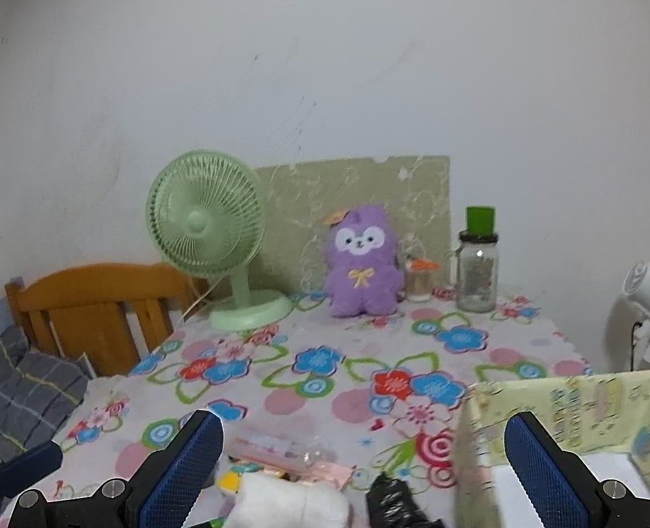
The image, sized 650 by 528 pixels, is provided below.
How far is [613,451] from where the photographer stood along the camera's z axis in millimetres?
204

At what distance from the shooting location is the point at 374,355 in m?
0.485

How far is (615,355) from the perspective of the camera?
2.228ft

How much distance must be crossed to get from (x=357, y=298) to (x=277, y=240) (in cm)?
25.2

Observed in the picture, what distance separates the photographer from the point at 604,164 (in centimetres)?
58.5

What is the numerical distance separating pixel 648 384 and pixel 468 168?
1.829 feet

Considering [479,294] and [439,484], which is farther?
[479,294]

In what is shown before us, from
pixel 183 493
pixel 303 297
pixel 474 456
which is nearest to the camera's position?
pixel 183 493

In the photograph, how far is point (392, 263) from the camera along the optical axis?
2.096 ft

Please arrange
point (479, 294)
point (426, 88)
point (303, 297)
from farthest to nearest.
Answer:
1. point (303, 297)
2. point (426, 88)
3. point (479, 294)

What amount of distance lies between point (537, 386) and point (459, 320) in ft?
1.152

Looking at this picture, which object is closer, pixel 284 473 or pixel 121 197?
pixel 284 473

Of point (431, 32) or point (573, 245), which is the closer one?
point (431, 32)

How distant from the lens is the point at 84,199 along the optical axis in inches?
32.32

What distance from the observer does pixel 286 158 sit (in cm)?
71.9

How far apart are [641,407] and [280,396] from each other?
40.7 centimetres

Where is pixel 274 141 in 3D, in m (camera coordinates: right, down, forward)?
(-0.112, -0.265, 0.713)

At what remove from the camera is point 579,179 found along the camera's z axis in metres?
0.610

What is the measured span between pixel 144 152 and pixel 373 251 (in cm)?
61.9

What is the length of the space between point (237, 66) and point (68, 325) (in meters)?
0.926

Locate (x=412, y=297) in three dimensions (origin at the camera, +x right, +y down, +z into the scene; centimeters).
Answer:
(17.1, 6.4, 66.9)

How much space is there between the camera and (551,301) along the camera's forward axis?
689 mm

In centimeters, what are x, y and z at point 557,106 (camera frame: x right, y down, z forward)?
(48.5, -37.0, 58.0)
